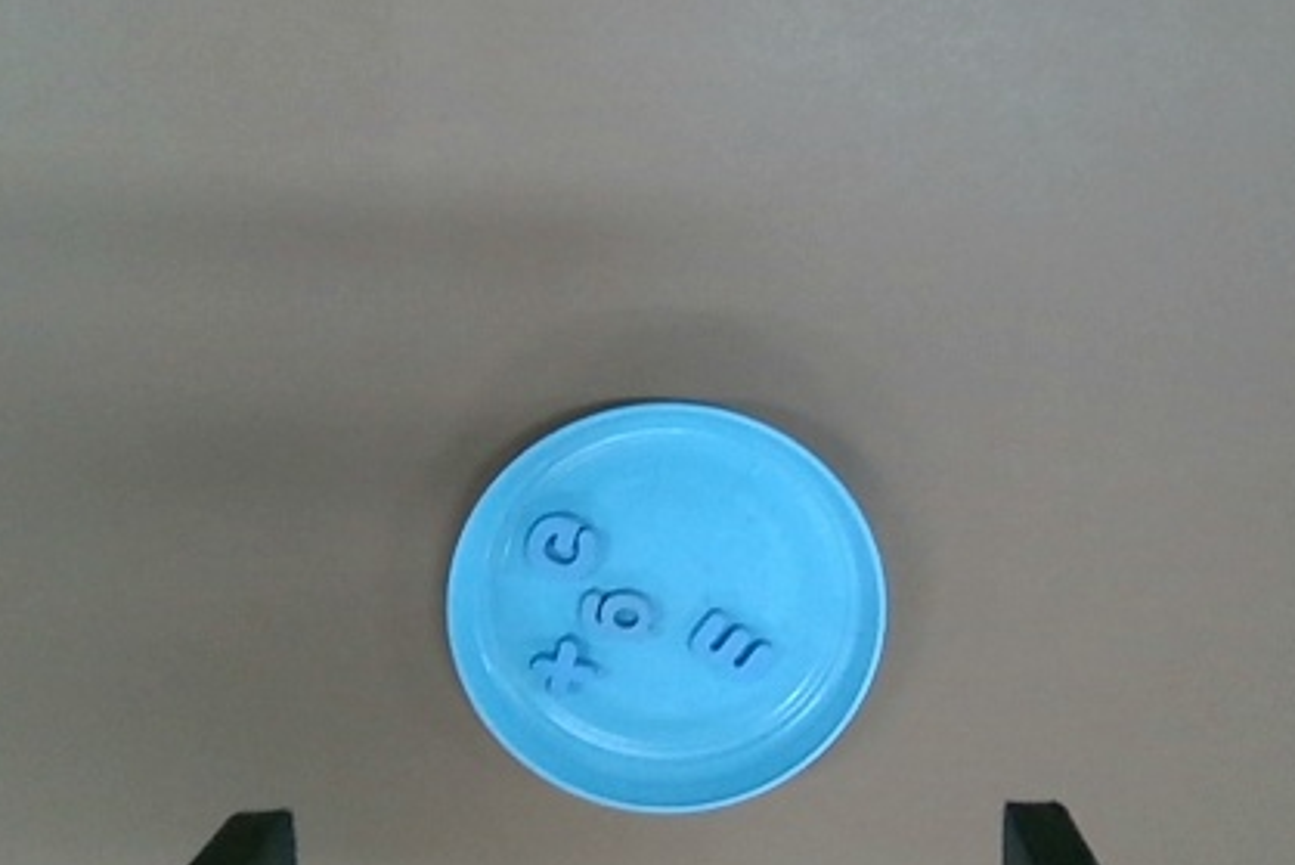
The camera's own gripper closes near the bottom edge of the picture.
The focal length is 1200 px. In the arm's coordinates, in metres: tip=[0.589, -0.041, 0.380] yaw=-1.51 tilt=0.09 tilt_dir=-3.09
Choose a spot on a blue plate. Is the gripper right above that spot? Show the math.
Blue plate: pixel (664, 584)
Going straight down, the gripper lands at: (696, 348)
Gap right in the picture ≈ -0.016 m
Gap up in the picture ≈ -0.111 m
Picture right, in the arm's axes = (cos(yaw), sin(yaw)) = (cos(-1.51), sin(-1.51)) = (0.061, -0.998)
Picture up, in the arm's axes = (-sin(yaw), cos(yaw)) = (0.998, 0.061)
Move = gap right × picture right + gap up × picture up = -0.016 × (0.061, -0.998) + (-0.111) × (0.998, 0.061) = (-0.112, 0.009) m
Target = tip + move = (0.589, -0.041) + (-0.112, 0.009) = (0.477, -0.032) m
Length of the move = √((-0.112)² + 0.009²) = 0.112 m
Lined up (within 0.02 m)? 0.112 ≥ 0.02, so no
